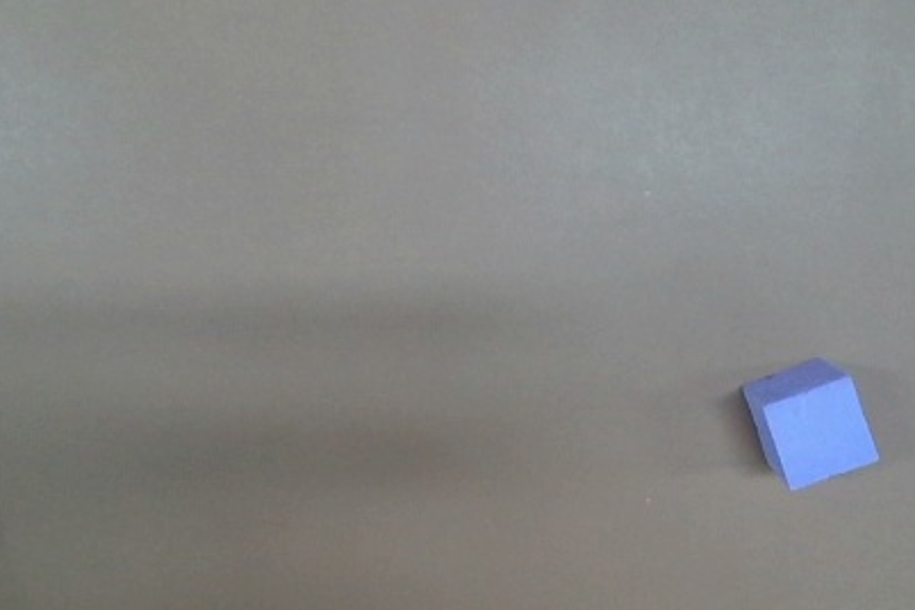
the loose purple cube grip opening: 2.6 inches
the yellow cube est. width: No yellow cube in this image
